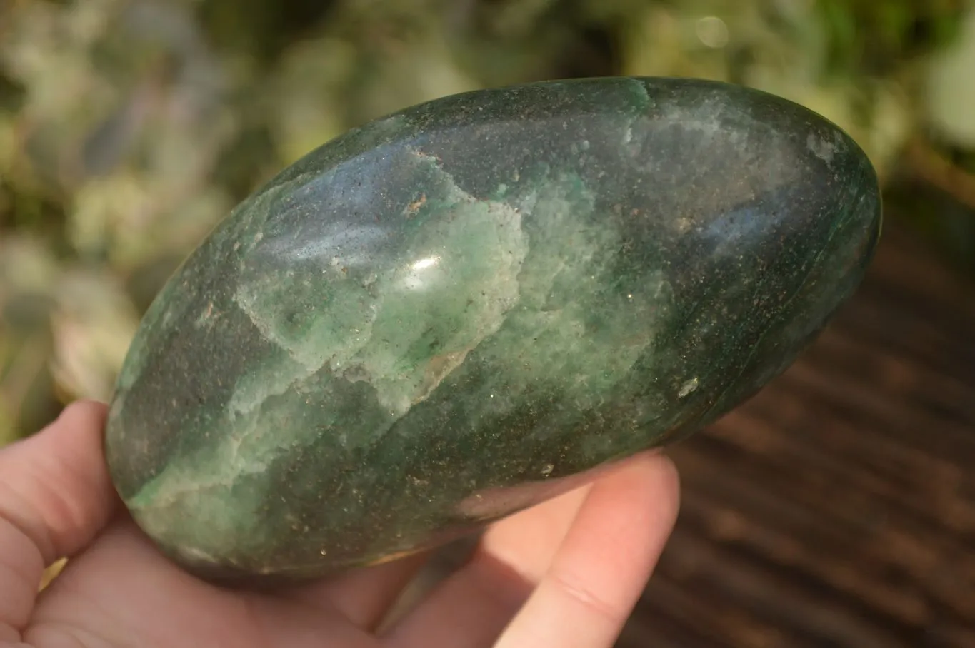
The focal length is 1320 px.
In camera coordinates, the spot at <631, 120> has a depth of 7.6 in.
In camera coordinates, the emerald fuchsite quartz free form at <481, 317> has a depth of 7.5 in.
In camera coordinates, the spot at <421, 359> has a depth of 7.6 in.
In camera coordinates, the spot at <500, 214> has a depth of 7.5 in.
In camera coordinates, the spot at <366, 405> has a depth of 7.7 in.
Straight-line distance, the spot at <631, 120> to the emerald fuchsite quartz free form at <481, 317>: 1.4 in.
